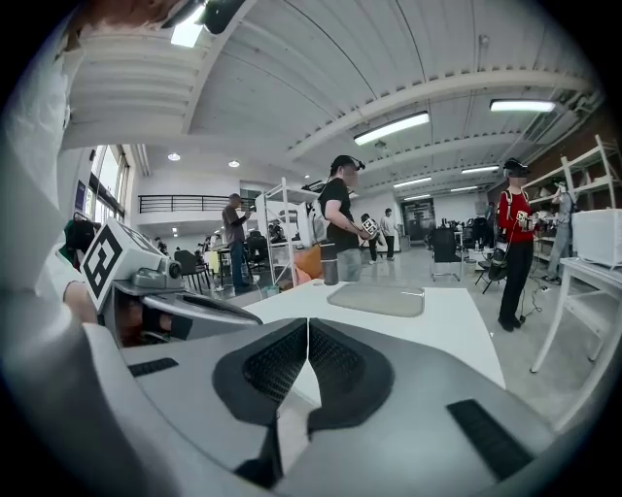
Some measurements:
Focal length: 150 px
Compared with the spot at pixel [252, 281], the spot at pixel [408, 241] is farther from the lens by 2.5 m.
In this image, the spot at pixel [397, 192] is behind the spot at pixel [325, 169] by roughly 1.8 m.
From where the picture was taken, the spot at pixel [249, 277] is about 3.4 m away.
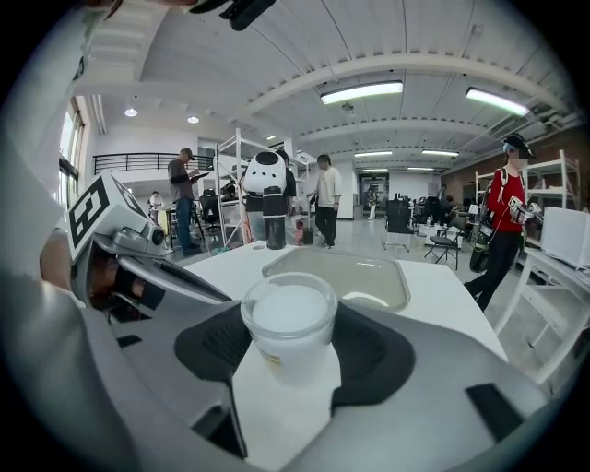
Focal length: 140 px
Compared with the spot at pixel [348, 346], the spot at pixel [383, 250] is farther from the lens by 2.4 m.
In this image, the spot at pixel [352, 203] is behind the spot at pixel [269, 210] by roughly 5.3 m.
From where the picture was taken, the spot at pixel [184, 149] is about 1.7 m away.
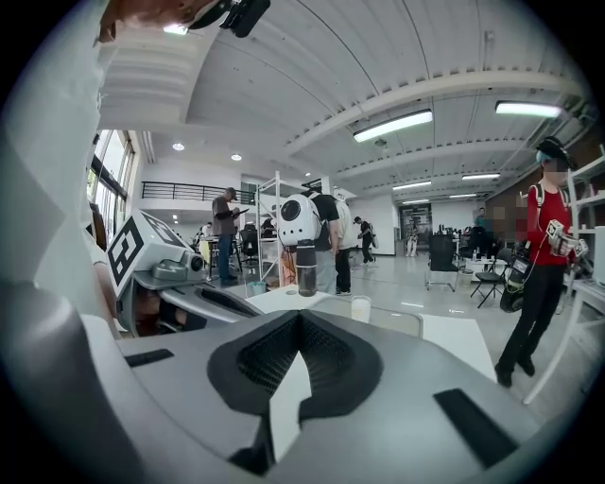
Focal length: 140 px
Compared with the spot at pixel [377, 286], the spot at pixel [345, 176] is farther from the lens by 1.4 m.
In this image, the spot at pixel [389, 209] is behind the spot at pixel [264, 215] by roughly 2.9 m.
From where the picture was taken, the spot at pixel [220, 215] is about 2.1 m away.
